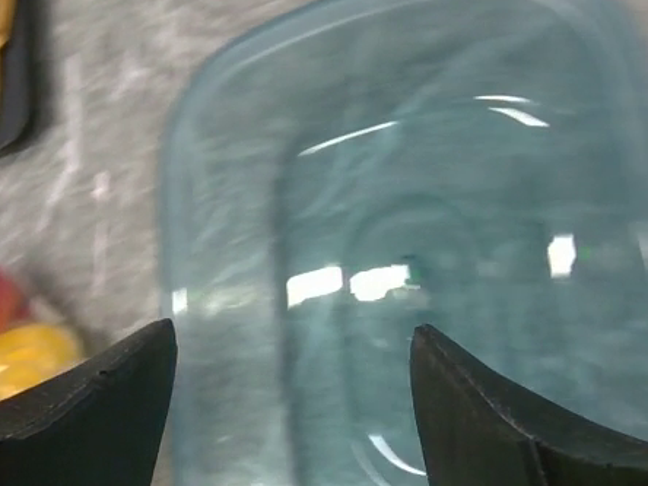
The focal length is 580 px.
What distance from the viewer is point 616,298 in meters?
0.305

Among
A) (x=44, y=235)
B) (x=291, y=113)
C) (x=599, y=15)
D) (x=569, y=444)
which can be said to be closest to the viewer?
(x=569, y=444)

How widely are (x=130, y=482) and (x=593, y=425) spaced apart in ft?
0.285

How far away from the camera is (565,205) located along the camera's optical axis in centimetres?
32.1

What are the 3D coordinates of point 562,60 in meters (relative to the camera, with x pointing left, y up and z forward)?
(-0.136, 0.104, 0.333)

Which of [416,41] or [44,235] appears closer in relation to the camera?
[416,41]

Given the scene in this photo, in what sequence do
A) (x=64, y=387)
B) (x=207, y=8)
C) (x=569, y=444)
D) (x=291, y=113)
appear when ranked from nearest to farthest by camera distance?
(x=569, y=444), (x=64, y=387), (x=291, y=113), (x=207, y=8)

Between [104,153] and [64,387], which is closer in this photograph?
[64,387]

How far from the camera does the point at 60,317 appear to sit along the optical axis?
0.440m

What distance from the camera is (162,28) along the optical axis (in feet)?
1.475

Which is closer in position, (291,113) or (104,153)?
(291,113)

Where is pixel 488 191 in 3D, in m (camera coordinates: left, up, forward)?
(-0.096, 0.030, 0.338)

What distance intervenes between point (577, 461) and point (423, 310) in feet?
0.928

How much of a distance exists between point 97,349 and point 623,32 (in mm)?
407

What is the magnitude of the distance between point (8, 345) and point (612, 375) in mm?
376

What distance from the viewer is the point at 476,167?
34.3 cm

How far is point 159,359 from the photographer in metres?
0.134

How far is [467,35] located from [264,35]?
0.414 feet

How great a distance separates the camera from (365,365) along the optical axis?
35.0cm

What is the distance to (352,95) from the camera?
37.9cm

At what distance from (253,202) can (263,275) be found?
0.052 meters

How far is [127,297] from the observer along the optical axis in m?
0.426

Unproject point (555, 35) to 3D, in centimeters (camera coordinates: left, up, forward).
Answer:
(-13.3, 11.9, 33.6)
